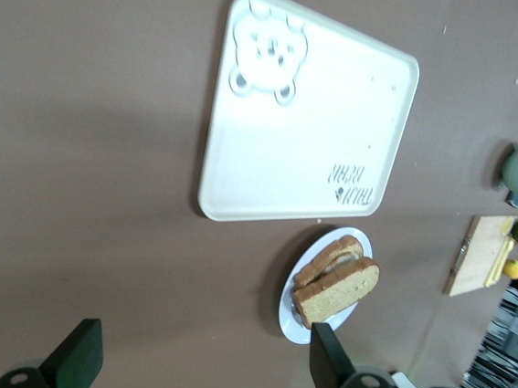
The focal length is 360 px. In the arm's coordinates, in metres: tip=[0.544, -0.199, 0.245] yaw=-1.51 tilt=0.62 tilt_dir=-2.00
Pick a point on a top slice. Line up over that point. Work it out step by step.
Top slice: at (340, 290)
Going straight down, the gripper lands at: (87, 197)
Offset right in the image ≈ 0.326 m
Offset up in the image ≈ -0.200 m
Image right, in the arm's axes = (cos(yaw), sin(yaw)) = (cos(-1.51), sin(-1.51)) = (0.061, -0.998)
Image up, in the arm's axes = (-sin(yaw), cos(yaw)) = (0.998, 0.061)
Move = offset right × image right + offset up × image up = 0.326 × (0.061, -0.998) + (-0.200) × (0.998, 0.061) = (-0.180, -0.338) m
New position = tip + move = (0.544, -0.199) + (-0.180, -0.338) = (0.364, -0.537) m
Length of the move = √((-0.180)² + (-0.338)²) = 0.383 m
Lined up to begin with (within 0.02 m)? 0.383 ≥ 0.02, so no
